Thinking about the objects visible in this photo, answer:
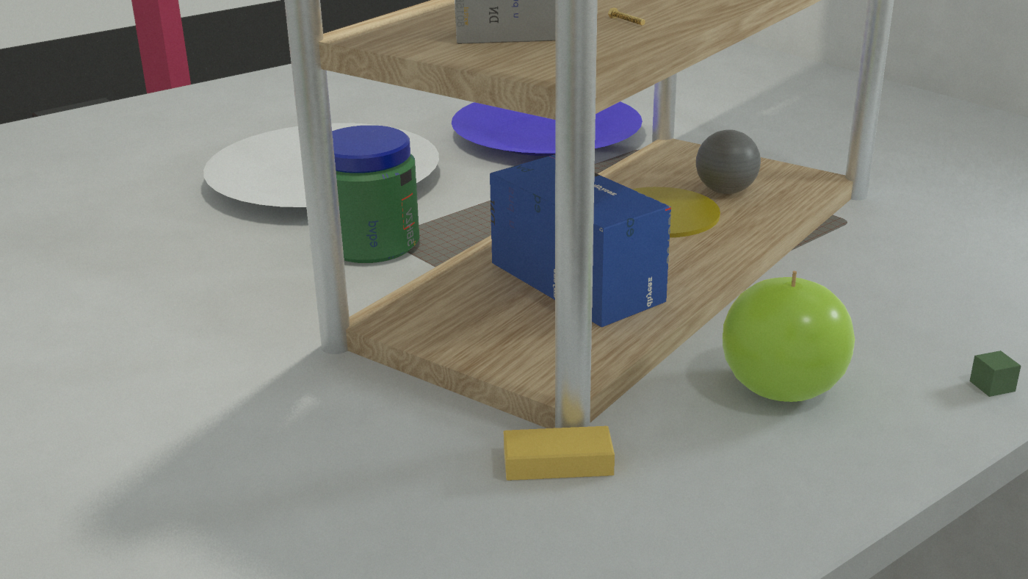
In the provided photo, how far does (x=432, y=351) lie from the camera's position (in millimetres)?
789

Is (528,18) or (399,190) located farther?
(399,190)

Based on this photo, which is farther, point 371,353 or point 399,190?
point 399,190

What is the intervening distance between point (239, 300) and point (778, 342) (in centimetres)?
42.2

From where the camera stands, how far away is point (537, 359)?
2.549ft

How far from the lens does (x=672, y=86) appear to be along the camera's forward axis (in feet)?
3.716

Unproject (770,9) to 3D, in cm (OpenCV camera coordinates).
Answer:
(17.9, -19.6, 80.3)

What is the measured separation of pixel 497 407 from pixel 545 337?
0.073 metres

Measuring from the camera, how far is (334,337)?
81.7 centimetres

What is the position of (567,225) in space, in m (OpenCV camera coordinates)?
(0.030, -0.036, 0.647)

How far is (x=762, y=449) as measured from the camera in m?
0.711

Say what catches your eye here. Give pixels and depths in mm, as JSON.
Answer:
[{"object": "bolt", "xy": [624, 16], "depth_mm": 753}, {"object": "jar", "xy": [376, 192], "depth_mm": 921}]

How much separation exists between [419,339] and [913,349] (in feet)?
1.147

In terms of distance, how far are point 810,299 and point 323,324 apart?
33.4 cm

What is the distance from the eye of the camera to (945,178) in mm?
1100

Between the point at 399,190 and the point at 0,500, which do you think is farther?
the point at 399,190

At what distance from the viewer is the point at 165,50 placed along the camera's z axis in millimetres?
2026

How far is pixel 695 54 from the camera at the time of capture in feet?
2.384
